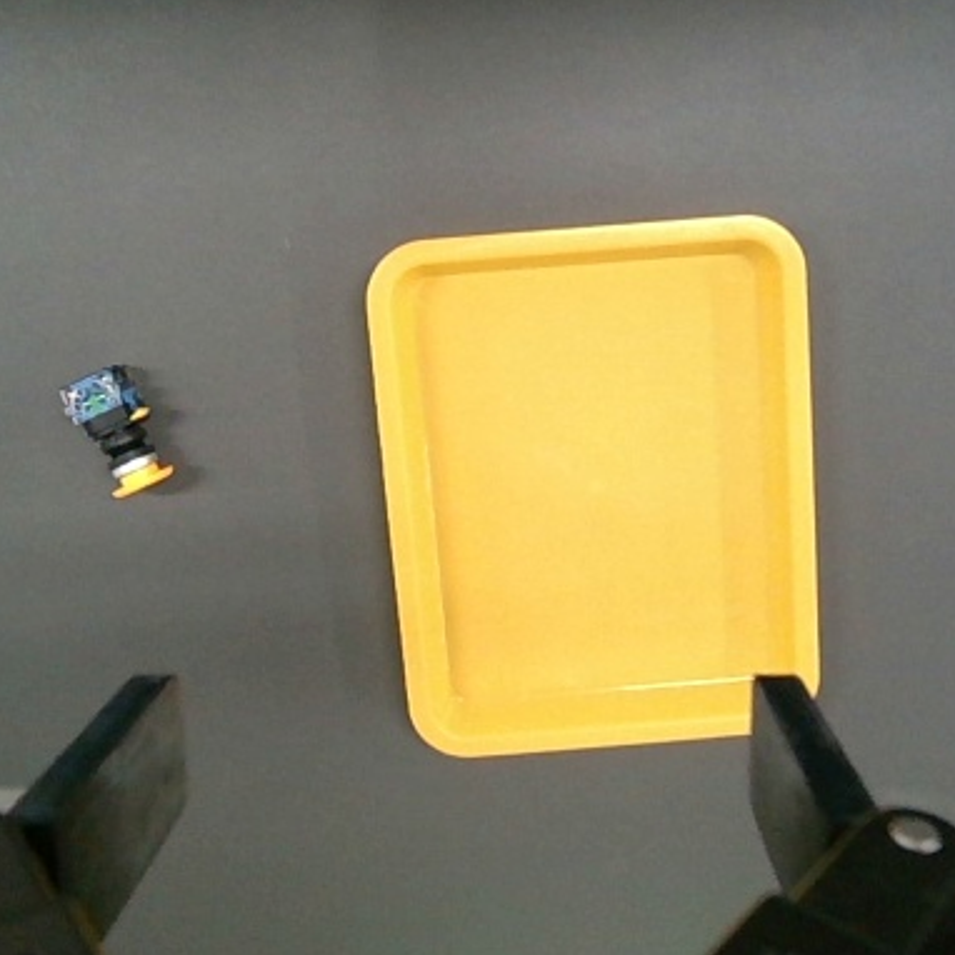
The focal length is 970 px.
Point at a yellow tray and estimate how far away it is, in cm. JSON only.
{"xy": [596, 388], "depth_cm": 61.9}
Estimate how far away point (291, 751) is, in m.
0.659
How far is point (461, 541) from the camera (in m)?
0.634
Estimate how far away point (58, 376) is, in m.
0.623
